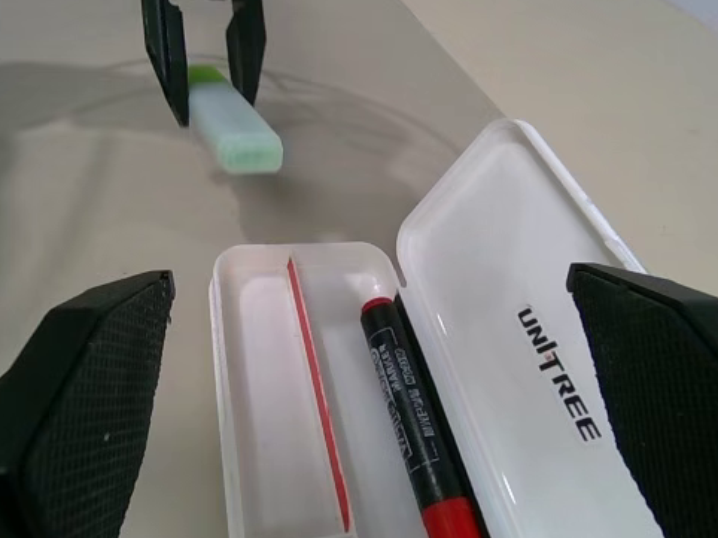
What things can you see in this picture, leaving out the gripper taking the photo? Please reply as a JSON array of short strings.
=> ["open white plastic case", "black and red marker", "pale block with a green end", "dark gripper fingers holding the block", "light-coloured tabletop"]
For the log: distance between the red marker seen at (417, 450) and the spot at pixel (121, 109), in centimeters? Roughly is fine. Leave out the unit.
=> 28
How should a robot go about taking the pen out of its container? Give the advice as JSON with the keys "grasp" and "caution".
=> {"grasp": "Close the fingers across the middle of the barrel and lift straight up", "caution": "Avoid pulling on the cap, which might come off, and avoid knocking the sides of the case"}
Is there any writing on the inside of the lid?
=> Yes, there is.
